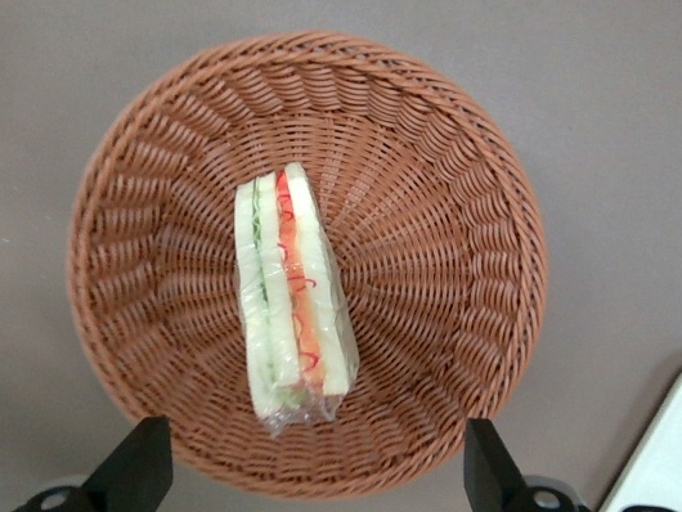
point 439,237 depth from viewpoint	0.34m
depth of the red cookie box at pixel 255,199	Not in view
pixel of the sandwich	291,296
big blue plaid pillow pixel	No big blue plaid pillow in this image
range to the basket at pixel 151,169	0.32m
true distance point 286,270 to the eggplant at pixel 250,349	Not visible
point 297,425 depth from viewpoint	0.36m
